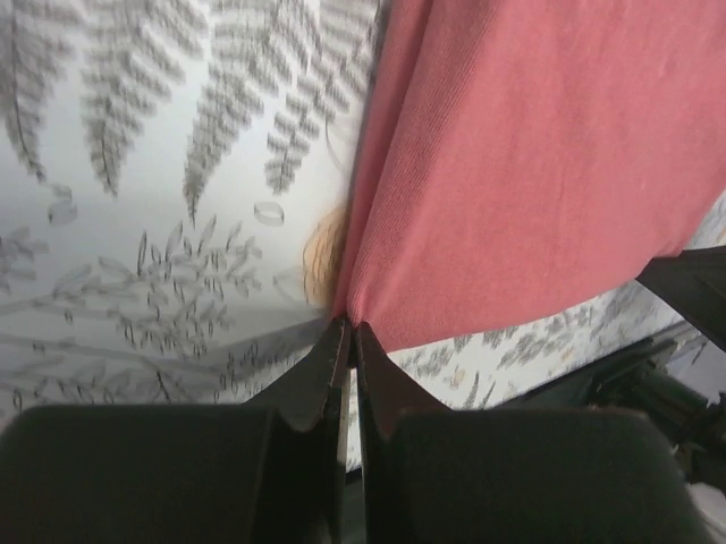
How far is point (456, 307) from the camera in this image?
173 mm

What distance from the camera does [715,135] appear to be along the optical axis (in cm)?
23.8

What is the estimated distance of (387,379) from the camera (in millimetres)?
92

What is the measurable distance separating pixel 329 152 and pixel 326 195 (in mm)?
12

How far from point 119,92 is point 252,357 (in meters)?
0.081

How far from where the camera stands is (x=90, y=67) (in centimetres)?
7.9

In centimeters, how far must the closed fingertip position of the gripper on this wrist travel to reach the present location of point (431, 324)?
3.7

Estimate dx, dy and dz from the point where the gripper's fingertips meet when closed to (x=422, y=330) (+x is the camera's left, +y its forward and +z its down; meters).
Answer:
(-0.027, 0.018, 0.002)

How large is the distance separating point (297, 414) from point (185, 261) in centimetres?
5.5

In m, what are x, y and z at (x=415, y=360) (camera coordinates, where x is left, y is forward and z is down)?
(-0.027, 0.195, 0.037)

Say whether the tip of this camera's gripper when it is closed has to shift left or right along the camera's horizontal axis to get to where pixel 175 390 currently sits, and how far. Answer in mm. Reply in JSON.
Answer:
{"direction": "left", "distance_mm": 49}

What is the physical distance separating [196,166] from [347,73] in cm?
4.4

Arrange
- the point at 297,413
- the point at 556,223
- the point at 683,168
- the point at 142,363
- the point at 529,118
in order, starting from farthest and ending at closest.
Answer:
the point at 683,168 → the point at 556,223 → the point at 529,118 → the point at 142,363 → the point at 297,413

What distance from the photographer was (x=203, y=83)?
91mm

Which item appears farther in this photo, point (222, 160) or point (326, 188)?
point (326, 188)

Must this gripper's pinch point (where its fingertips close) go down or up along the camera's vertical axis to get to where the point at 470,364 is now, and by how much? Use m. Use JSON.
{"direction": "down", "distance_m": 0.027}

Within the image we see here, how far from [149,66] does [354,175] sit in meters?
0.059

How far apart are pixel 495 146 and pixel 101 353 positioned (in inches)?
5.02

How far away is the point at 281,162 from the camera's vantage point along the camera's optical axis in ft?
0.364

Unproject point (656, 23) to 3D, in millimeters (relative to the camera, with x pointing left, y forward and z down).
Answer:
(-112, 164, -94)

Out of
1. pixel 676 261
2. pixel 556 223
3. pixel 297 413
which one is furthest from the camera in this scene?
pixel 676 261

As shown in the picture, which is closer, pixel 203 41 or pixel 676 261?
pixel 203 41

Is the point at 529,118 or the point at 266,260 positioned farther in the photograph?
the point at 529,118

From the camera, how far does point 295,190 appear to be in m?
0.117

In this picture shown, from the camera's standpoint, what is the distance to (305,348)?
0.491ft

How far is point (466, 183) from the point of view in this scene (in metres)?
0.142

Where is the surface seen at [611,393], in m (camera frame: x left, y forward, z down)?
(-0.251, 0.429, 0.115)
